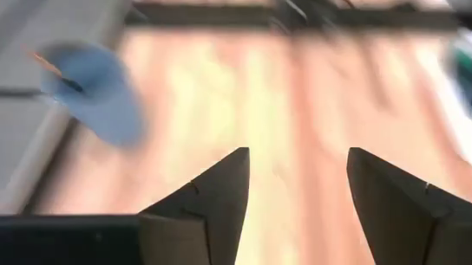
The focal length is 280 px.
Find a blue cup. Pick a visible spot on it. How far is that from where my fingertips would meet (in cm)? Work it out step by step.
Where the fingertips would meet: pixel (304, 160), depth ≈ 11.0 cm
Blue cup: pixel (104, 106), depth ≈ 31.1 cm
Forward = object depth − fingertip depth = 31.1 − 11.0 = 20.1 cm
Right of the fingertips ≈ -20.4 cm
Down from the fingertips ≈ -2.5 cm
Straight-line distance = √(forward² + right² + down²) = √(20.1² + (-20.4)² + (-2.5)²) = 28.7 cm
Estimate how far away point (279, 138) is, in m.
0.421
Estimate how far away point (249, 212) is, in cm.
35.3
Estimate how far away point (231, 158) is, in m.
0.092
